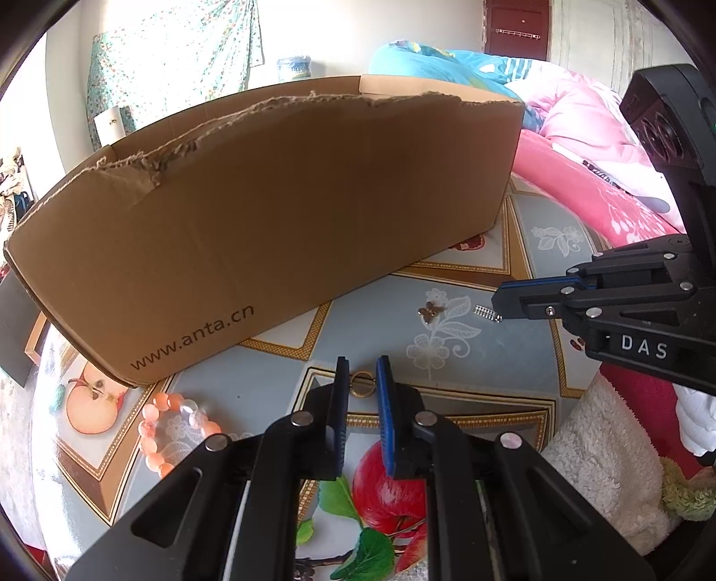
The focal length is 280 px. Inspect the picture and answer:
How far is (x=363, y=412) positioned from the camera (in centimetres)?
11.1

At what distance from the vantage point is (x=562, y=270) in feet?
0.549

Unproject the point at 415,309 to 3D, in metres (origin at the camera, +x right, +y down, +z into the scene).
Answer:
(0.031, 0.004, 0.149)

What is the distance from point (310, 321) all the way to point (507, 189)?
0.766 feet

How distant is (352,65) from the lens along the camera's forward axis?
1.526 meters

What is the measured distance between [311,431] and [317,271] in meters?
0.078

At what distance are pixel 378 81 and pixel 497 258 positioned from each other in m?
0.217

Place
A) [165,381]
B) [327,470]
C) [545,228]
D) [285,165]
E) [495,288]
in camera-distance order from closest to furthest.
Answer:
[327,470], [285,165], [165,381], [495,288], [545,228]

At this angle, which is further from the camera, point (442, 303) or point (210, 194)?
point (442, 303)

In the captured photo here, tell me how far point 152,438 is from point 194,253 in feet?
0.307

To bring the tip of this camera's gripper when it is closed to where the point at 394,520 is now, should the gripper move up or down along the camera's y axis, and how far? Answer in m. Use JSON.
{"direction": "down", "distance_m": 0.049}

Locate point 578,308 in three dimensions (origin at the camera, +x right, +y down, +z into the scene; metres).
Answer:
(0.082, 0.003, 0.078)

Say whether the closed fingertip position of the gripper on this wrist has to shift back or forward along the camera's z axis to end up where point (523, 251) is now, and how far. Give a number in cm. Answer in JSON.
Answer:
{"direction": "forward", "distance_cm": 5.3}

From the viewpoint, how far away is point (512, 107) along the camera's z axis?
11.8cm

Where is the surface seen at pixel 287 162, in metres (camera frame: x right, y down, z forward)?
(-0.025, -0.048, 0.084)

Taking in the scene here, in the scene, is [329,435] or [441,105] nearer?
[329,435]

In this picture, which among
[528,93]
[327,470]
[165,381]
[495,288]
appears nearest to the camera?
[327,470]

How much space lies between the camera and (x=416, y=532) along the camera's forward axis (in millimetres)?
76

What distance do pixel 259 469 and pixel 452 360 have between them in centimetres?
10.1

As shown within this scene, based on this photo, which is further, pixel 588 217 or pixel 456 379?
pixel 588 217

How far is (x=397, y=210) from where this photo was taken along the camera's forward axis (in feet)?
0.427

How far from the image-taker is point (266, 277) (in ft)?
0.380

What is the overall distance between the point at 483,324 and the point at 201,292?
14.1 centimetres

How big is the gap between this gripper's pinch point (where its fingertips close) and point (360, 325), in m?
0.026

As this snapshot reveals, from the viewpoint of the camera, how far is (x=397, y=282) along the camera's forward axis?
0.534 ft

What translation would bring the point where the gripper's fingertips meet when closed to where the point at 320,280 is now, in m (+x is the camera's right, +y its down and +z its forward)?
(-0.019, -0.045, 0.005)

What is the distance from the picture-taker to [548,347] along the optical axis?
129 millimetres
